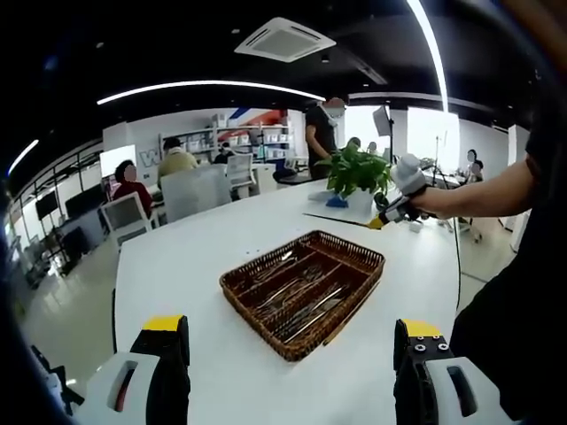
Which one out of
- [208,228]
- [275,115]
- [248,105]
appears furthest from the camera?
[275,115]

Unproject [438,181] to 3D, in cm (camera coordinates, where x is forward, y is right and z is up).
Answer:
(230.4, 233.9, 76.8)

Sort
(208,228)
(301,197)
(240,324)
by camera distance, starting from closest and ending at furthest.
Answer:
(240,324)
(208,228)
(301,197)

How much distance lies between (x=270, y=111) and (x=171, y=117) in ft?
9.306

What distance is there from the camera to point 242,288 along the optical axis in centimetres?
43.1

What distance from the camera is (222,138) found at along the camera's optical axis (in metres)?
4.106

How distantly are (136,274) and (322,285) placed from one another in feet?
1.954

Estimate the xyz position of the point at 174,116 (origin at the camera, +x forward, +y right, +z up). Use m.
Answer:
(3.188, -2.852, 2.701)

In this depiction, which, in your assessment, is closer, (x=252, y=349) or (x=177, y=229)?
(x=252, y=349)

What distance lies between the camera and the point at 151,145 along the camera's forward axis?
10.215ft

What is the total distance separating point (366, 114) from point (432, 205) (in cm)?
541.4

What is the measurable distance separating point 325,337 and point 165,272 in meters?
0.507

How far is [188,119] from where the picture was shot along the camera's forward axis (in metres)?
3.440

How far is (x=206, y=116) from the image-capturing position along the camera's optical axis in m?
3.702

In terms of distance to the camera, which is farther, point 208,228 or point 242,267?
point 208,228

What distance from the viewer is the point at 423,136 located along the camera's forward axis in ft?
11.576

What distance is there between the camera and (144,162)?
3.122m

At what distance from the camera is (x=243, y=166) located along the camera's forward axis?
2759 millimetres

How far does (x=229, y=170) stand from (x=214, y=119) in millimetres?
2389

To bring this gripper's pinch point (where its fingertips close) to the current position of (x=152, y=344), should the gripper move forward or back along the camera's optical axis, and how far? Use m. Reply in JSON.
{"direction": "back", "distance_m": 0.065}

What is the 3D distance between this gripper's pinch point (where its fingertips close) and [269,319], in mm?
220

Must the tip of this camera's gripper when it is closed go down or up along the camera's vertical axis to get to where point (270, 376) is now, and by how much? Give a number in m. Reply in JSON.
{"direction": "down", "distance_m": 0.191}

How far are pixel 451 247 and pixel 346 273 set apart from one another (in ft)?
1.656

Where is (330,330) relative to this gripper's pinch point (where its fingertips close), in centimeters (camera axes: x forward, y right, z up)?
(17.9, 6.9, -13.6)

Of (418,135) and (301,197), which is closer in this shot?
(301,197)

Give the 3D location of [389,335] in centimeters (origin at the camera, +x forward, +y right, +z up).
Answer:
(29.2, 18.8, -21.0)

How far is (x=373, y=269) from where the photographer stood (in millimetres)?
469
